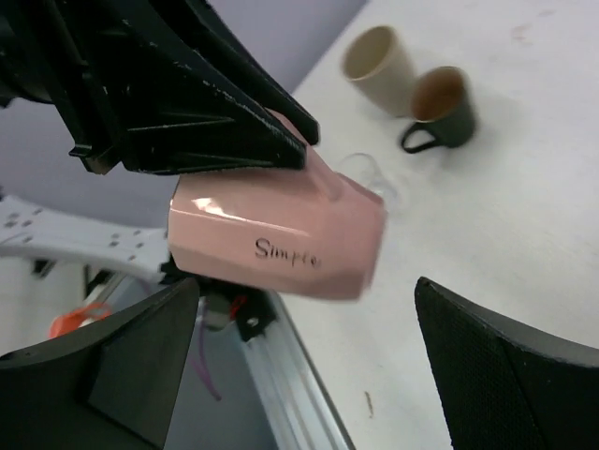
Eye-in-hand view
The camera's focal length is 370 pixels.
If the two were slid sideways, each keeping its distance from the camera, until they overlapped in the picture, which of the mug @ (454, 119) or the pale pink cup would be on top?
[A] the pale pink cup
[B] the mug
A
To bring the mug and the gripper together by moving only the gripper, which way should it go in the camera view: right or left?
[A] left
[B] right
B
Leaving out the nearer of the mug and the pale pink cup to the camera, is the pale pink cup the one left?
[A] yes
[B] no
B
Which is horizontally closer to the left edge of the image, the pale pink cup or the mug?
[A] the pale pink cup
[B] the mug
A
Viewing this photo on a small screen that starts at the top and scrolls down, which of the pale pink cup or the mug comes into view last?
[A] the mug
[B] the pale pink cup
B
